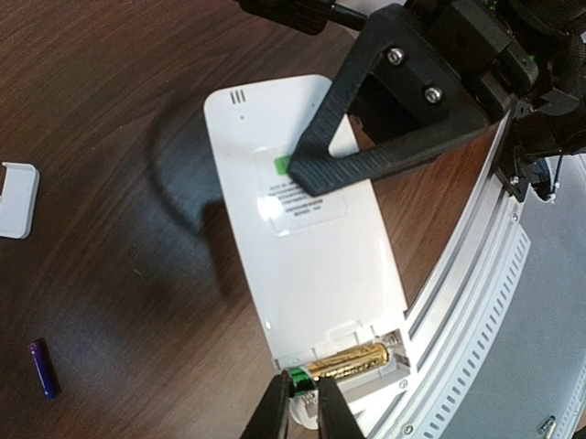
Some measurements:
Q: Find the distance between the point at [502, 171] and the camera. Tell me briefly.
A: Around 31.8 cm.
Q: Is the point at [518, 16] or the point at [97, 317] the nearer one? Answer in a sentence.
A: The point at [518, 16] is closer.
Q: distance camera the point at [463, 120]
Tell me briefly.
A: 10.2 cm, roughly.
